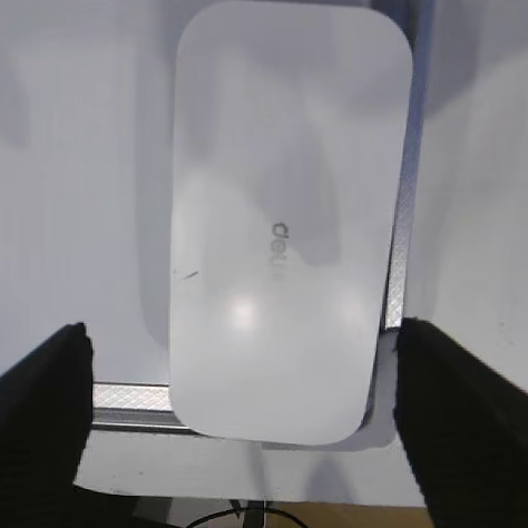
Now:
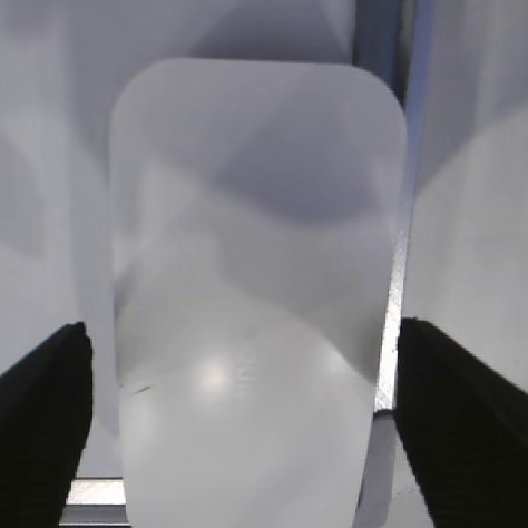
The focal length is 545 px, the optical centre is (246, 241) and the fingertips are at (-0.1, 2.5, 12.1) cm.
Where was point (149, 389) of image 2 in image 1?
[196, 275]
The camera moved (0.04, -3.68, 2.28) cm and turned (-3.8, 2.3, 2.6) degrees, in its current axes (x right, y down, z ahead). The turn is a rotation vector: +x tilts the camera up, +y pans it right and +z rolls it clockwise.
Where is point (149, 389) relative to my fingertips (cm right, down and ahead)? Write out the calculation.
Same point in image 1: (196, 275)
Lens distortion: small
With the camera's turn undone = (196, 275) rotated by (3.8, -2.3, -2.6) degrees = (175, 242)
Disparity in y = 242 - 389 = -147 px
Pixels from centre = 242 - 241 = 1 px
Depth = (focal length × move down - pixels from centre × move ahead) / disparity = (545 × (-3.68) - 1 × 2.28) / (-147) = (-2005.6 - 2.28) / (-147) = -2007.88 / (-147) = 13.7 cm
Right of the camera = (x - centre x) × depth / focal length = (149 - 246) × 13.7 / 545 = -2.4 cm
Down from the camera = (y - centre y) × depth / focal length = (389 - 241) × 13.7 / 545 = 3.7 cm
Offset = (right, down, depth) - fingertips = (-2.4, 3.7, 13.7) - (-0.1, 2.5, 12.1) = (-2.3, 1.2, 1.6) cm
Between the fingers? maybe
